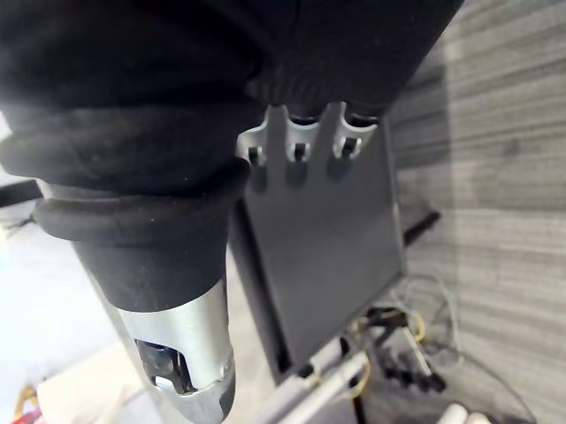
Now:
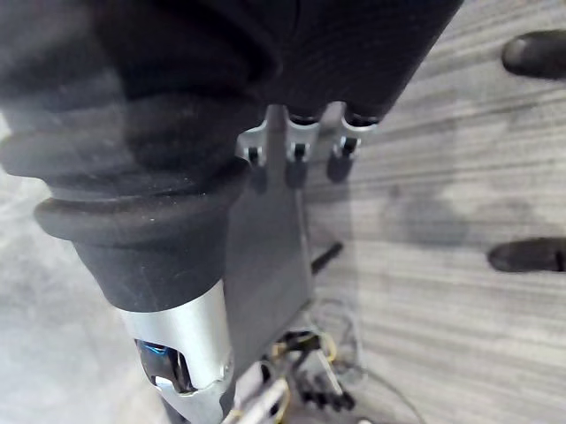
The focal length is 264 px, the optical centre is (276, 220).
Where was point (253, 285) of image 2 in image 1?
[346, 250]
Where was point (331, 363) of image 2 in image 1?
[419, 342]
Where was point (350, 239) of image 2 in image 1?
[450, 208]
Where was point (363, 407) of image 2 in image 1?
[455, 391]
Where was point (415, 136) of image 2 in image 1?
[542, 77]
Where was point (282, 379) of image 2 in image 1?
[363, 353]
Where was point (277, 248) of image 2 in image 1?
[369, 213]
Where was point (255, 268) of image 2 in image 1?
[348, 233]
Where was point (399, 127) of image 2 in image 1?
[520, 68]
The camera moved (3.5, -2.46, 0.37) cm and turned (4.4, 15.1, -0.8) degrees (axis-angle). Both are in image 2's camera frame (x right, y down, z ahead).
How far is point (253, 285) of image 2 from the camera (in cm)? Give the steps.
In image 1: (346, 250)
Lens distortion: small
Corrected for the turn = (346, 250) rotated by (-4.4, -15.1, 0.8) degrees = (275, 270)
Shift in x = 275 − 253 = 22 px
Pixels from centre = 275 − 276 = -1 px
Depth = (focal length × move right − pixels from centre × move ahead) ÷ shift = (264 × 3.5 − (-1) × 0.37) ÷ 22 = (924 − (-0.37)) ÷ 22 = 924.37 ÷ 22 = 42.0 cm
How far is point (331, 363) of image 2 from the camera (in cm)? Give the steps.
In image 1: (419, 342)
Lens distortion: small
Corrected for the turn = (419, 342) rotated by (-4.4, -15.1, 0.8) degrees = (340, 355)
Shift in x = 340 − 331 = 9 px, too small to triangulate
Depth by eye ≈ 90.1 cm
